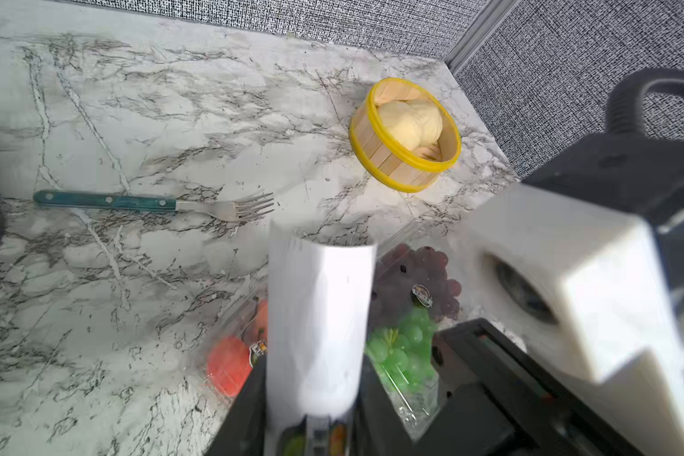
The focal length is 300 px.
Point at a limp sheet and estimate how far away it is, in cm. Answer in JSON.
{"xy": [318, 320], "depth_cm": 6.5}
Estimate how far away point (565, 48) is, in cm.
56.5
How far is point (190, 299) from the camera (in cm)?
27.4
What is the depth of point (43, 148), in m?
0.286
